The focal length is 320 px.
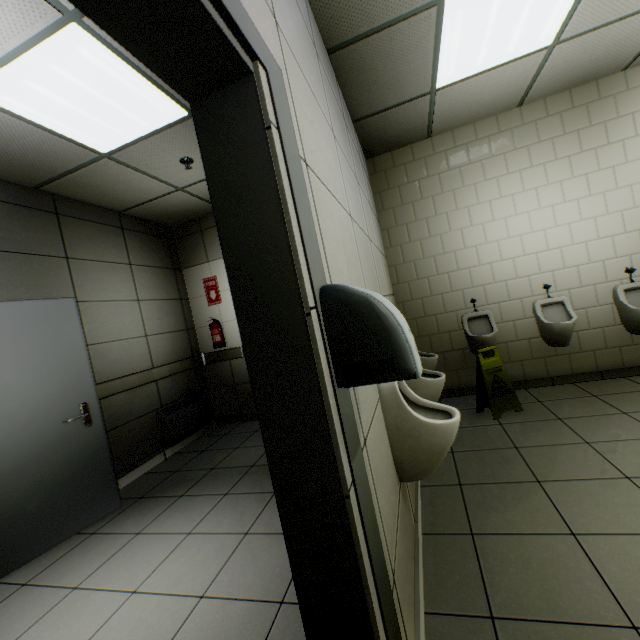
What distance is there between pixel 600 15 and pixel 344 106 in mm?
2111

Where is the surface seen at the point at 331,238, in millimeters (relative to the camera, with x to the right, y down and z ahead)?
(45, -317, 1244)

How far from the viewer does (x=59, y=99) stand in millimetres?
2260

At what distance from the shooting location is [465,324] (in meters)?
3.97

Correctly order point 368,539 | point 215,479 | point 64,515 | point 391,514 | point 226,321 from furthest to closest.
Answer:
1. point 226,321
2. point 215,479
3. point 64,515
4. point 391,514
5. point 368,539

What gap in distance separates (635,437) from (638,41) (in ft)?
11.7

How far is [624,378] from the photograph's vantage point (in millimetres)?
3607

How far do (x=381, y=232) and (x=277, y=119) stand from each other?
361cm

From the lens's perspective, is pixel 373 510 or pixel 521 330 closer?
pixel 373 510

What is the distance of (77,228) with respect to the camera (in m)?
3.66

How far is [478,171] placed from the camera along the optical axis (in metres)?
3.91

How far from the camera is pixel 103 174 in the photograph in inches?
130

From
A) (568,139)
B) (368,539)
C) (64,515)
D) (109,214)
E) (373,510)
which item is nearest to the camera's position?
(368,539)

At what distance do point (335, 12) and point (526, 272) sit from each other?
330cm

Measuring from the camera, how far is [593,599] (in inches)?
53.5

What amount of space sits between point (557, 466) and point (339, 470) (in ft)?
7.55

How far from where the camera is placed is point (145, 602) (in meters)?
1.86

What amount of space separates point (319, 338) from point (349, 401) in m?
0.26

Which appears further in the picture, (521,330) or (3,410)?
(521,330)

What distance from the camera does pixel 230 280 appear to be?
2.89ft

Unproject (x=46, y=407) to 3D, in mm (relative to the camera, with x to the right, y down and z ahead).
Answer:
(-2300, 736, 2691)

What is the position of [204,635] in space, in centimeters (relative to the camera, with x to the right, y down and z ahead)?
(-57, 155, 157)

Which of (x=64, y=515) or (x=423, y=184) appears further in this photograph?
(x=423, y=184)
